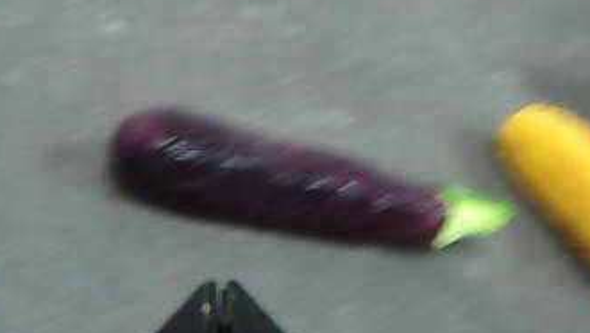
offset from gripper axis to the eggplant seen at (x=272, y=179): 2 centimeters to the right / 6 centimeters down
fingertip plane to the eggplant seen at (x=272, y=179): 20 centimeters
